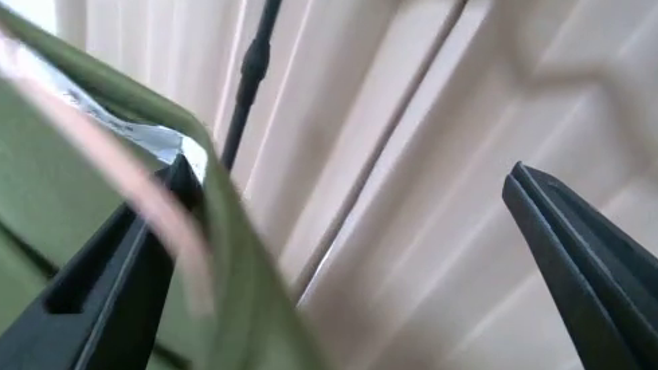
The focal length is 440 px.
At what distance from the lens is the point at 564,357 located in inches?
24.30

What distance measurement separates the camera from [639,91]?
0.455 metres

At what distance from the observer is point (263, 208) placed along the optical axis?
0.910m

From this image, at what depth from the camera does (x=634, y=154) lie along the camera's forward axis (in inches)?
18.64

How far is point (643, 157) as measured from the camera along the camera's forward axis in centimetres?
46.8
